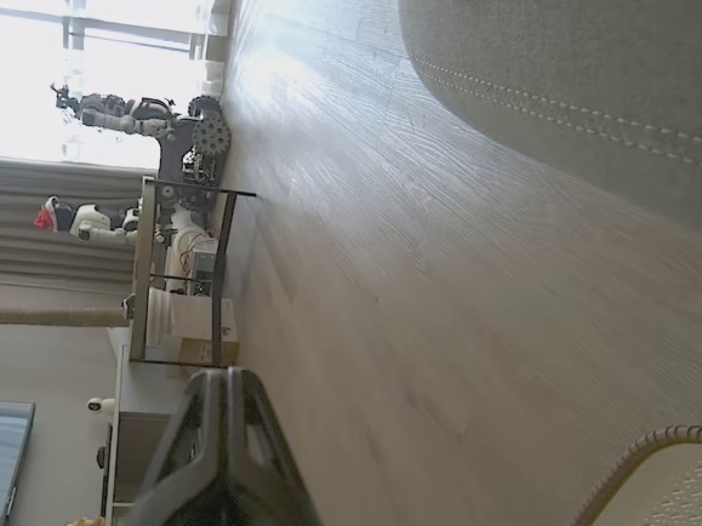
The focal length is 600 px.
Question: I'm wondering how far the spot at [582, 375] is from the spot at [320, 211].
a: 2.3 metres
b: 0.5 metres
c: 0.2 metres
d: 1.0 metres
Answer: d

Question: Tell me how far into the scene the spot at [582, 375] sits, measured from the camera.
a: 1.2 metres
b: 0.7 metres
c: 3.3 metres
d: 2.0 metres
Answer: b

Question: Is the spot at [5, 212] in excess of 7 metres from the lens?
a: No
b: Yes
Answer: a

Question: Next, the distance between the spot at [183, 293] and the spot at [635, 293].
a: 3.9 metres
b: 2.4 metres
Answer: b

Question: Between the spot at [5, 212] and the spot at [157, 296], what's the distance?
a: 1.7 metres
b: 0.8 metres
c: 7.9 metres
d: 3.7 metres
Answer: a

